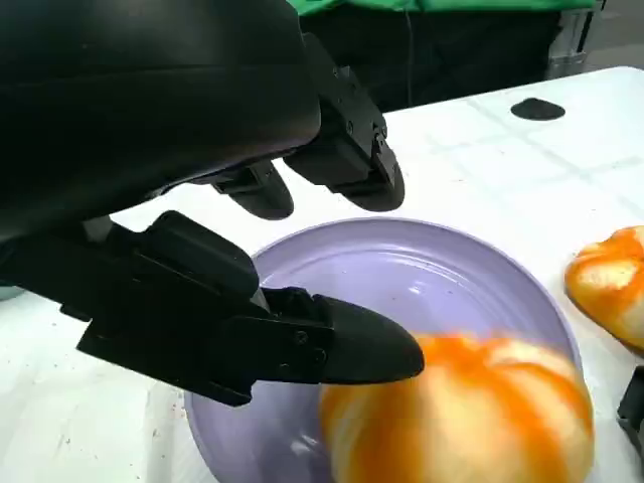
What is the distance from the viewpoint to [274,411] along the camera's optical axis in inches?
8.02

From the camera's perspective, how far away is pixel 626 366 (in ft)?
0.685

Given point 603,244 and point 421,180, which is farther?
point 421,180

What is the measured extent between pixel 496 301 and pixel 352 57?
1.885 ft

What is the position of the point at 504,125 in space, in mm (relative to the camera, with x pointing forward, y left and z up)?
(450, -202, 135)

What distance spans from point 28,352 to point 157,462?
0.135 m

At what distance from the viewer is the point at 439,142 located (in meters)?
0.433

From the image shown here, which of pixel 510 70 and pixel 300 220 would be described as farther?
pixel 510 70

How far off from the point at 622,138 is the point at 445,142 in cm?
17.6

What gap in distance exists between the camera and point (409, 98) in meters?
0.729

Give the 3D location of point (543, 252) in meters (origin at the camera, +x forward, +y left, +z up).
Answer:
(0.284, -0.156, -0.006)

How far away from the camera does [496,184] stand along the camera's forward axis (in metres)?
0.357

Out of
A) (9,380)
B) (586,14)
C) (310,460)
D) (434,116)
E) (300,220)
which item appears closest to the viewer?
(310,460)

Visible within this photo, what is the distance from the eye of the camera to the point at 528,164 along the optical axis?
0.380 meters

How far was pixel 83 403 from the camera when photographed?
0.742 ft

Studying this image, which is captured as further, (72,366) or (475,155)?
(475,155)

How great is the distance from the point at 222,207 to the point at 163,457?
22.8 centimetres

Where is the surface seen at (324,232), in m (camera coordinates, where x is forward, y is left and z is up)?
(0.289, 0.002, 0.007)

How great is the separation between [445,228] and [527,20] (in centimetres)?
62.3

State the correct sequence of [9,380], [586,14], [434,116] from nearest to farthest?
[9,380] → [434,116] → [586,14]

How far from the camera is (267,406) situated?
206 millimetres

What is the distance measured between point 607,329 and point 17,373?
35.8cm

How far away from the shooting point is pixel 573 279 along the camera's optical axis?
0.240 m
